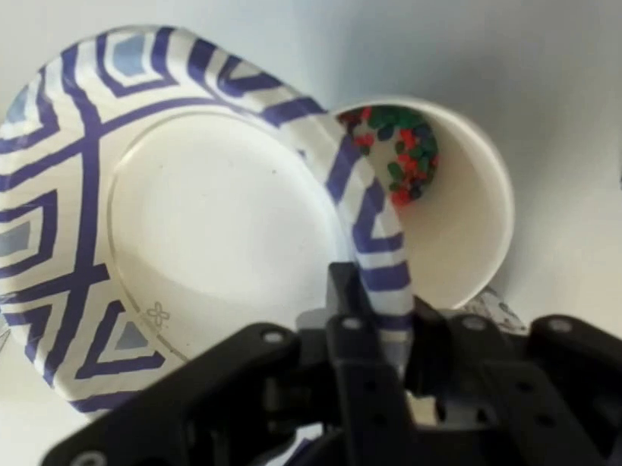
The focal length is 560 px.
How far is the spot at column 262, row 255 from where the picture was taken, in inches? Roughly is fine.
From the lens, the spot at column 262, row 255 is about 8 in away.

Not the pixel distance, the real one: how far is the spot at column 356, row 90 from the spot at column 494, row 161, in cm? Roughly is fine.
A string stretched from the spot at column 356, row 90 to the spot at column 494, row 161 would measure 13 cm.

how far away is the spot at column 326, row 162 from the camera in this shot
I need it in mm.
Along the camera's viewing axis, the spot at column 326, row 162 is 133 mm out.

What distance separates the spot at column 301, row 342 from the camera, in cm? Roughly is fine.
From the viewpoint of this photo, the spot at column 301, row 342 is 12 cm away.

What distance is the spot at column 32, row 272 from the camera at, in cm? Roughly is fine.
The range from the camera to the spot at column 32, row 272 is 19 cm.

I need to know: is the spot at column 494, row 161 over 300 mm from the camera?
No.

